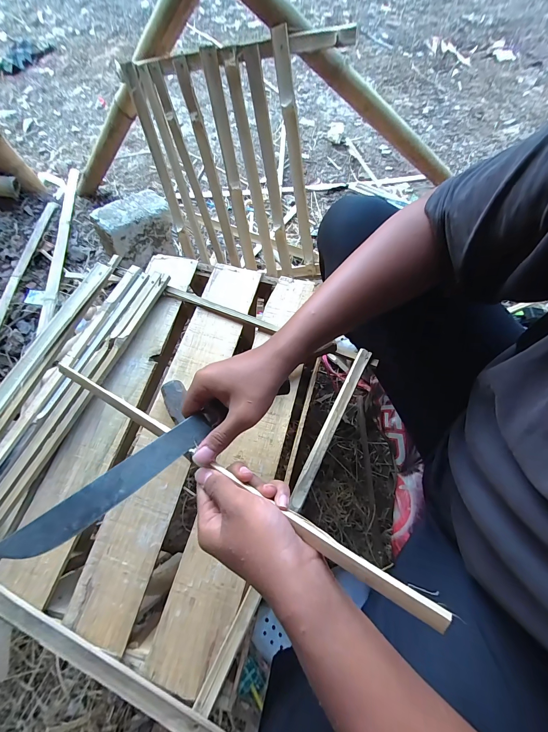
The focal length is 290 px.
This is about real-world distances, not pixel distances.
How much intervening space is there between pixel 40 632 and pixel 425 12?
2.55m

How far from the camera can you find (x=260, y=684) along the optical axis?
21.32 inches

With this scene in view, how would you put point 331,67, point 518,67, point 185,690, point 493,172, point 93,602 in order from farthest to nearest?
1. point 518,67
2. point 331,67
3. point 93,602
4. point 185,690
5. point 493,172

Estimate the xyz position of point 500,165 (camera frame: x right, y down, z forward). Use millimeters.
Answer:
(192, -169, 245)

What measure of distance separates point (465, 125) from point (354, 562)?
162.8 centimetres

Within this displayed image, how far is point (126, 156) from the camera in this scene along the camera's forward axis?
113.1cm

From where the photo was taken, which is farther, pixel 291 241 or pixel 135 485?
pixel 291 241

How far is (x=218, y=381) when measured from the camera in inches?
11.67

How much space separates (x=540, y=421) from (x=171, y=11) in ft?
2.94

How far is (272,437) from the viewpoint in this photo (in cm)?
43.5

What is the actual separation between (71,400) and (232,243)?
0.62m

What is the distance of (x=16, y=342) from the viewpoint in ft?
2.73

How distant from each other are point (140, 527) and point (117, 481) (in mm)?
191

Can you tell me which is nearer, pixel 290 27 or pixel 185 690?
pixel 185 690

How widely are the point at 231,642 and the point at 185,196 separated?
907mm

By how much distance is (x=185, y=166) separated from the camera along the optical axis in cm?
71.9

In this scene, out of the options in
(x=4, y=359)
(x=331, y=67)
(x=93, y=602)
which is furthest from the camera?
(x=4, y=359)

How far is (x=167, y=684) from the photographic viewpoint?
13.40 inches

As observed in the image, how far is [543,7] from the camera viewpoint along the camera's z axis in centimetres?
139.4

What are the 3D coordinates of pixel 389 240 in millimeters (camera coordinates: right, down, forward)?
(124, -135, 312)

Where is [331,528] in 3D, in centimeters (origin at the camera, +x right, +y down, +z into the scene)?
(13.1, 36.9, 65.6)

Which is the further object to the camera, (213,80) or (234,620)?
(213,80)

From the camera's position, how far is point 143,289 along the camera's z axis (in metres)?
0.51
